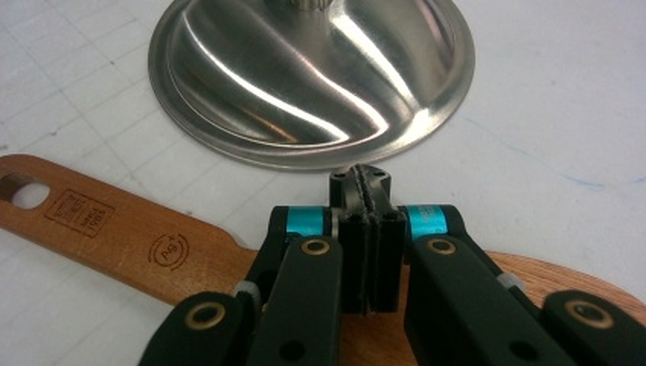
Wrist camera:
Which is farther out, the spot at pixel (179, 163) or the spot at pixel (402, 217)? Answer in a sentence.
Ranking the spot at pixel (179, 163) and the spot at pixel (402, 217) by depth, the farther comes out as the spot at pixel (179, 163).
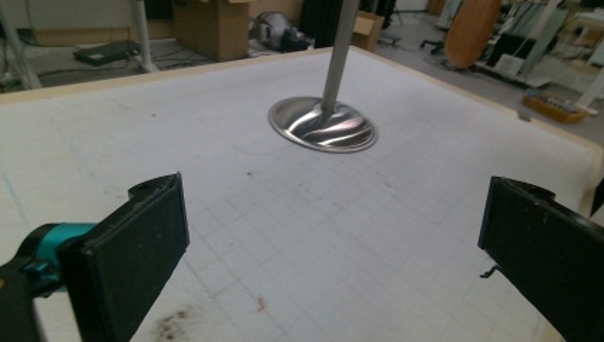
Which is farther out, the spot at pixel (448, 167) or the spot at pixel (503, 307)? Answer in a sentence.
Ranking the spot at pixel (448, 167) and the spot at pixel (503, 307) by depth, the farther comes out as the spot at pixel (448, 167).
